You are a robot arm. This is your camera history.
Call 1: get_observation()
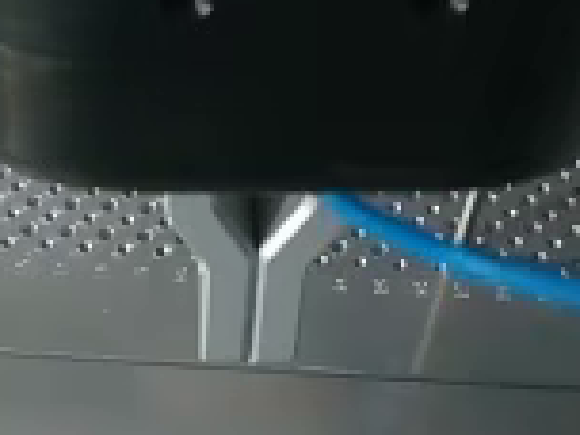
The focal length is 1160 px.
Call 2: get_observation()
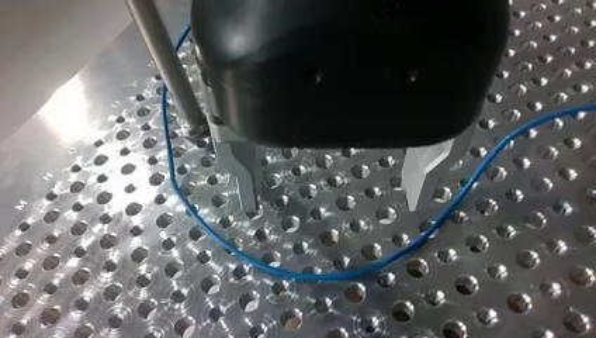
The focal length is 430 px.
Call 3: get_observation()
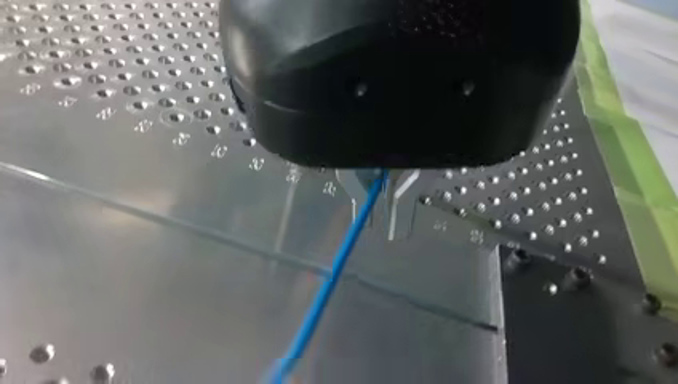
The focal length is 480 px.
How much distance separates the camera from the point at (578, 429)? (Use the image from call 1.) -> 53.7 cm
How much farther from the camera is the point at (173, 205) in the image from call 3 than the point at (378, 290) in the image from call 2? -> 3.7 cm
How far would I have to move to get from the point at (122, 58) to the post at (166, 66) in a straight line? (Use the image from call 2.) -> 11.2 cm
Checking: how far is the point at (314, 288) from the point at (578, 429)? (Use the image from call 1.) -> 13.8 cm
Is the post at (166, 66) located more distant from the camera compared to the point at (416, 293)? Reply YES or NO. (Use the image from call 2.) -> YES
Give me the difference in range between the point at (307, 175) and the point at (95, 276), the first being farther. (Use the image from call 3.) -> 7.2 cm
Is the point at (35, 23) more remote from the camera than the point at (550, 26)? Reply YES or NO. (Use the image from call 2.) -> YES
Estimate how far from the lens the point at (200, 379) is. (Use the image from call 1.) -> 53.3 cm
